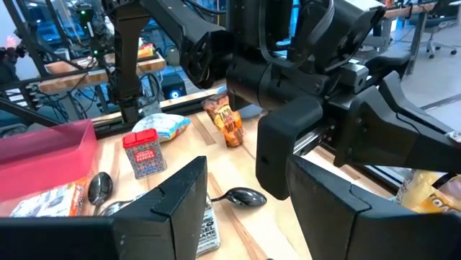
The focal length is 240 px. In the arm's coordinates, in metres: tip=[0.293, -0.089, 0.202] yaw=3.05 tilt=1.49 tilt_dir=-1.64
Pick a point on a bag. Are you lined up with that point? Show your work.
Bag: at (425, 191)
Where the gripper would land if lowered vertically: below the image
Offset right in the image ≈ 0.118 m
Offset up in the image ≈ 0.038 m
Image right, in the arm's axes = (cos(yaw), sin(yaw)) = (cos(3.05), sin(3.05)) = (-0.996, 0.091)
Image up, in the arm's axes = (-sin(yaw), cos(yaw)) = (-0.091, -0.996)
Move = offset right * image right + offset up * image up = 0.118 * (-0.996, 0.091) + 0.038 * (-0.091, -0.996) = (-0.121, -0.027) m
New position = tip + move = (0.293, -0.089) + (-0.121, -0.027) = (0.172, -0.116) m
Length of the move = sqrt((-0.121)^2 + (-0.027)^2) = 0.124 m
Lined up (within 0.02 m)? 0.124 >= 0.02, so no
